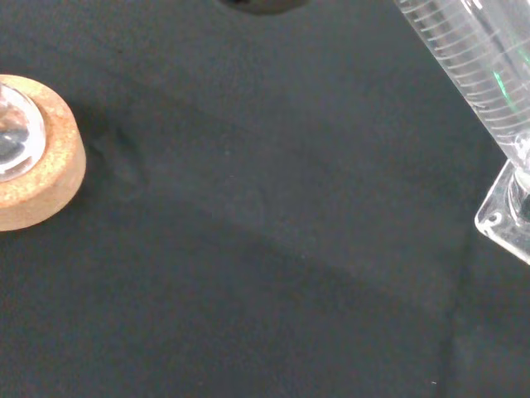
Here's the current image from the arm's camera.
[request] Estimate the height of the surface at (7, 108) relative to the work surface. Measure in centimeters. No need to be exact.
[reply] 5
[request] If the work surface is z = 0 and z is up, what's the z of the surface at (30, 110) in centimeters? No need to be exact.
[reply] 4
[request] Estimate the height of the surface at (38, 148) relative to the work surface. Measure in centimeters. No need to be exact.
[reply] 3
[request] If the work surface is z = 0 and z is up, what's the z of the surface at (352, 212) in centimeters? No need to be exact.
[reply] 0
